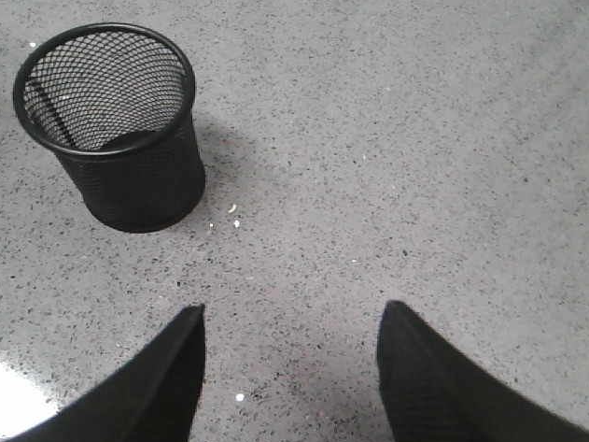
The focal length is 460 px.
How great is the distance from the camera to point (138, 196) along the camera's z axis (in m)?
0.27

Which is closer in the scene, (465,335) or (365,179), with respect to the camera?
(465,335)

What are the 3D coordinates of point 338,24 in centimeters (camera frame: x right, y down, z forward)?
(4.0, -17.7, 41.2)

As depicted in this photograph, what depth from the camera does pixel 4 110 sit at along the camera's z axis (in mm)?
336

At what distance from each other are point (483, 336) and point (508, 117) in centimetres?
19.0

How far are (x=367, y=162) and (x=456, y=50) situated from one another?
15.4 cm

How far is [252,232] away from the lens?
313 millimetres

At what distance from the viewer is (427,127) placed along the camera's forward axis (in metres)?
0.37

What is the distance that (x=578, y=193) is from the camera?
1.154 feet

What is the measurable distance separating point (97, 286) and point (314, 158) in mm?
173

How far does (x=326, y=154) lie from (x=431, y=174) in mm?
82

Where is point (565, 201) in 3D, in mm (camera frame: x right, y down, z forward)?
(205, -15, 348)

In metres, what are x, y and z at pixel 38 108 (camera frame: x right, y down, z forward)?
(-0.138, -0.060, 0.249)

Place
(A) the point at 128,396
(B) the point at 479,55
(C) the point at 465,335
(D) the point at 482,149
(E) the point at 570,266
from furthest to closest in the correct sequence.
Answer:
(B) the point at 479,55 > (D) the point at 482,149 > (E) the point at 570,266 > (C) the point at 465,335 > (A) the point at 128,396

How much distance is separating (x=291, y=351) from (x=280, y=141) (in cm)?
15.6

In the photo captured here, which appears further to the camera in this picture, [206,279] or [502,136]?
[502,136]

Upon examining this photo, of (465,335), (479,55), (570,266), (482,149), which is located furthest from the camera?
(479,55)

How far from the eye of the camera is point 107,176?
24.0 centimetres

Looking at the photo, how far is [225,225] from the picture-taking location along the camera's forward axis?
0.31m

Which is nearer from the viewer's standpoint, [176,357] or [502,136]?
[176,357]

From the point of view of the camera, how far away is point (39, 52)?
241 mm

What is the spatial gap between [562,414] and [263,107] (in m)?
0.29

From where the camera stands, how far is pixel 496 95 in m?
0.39
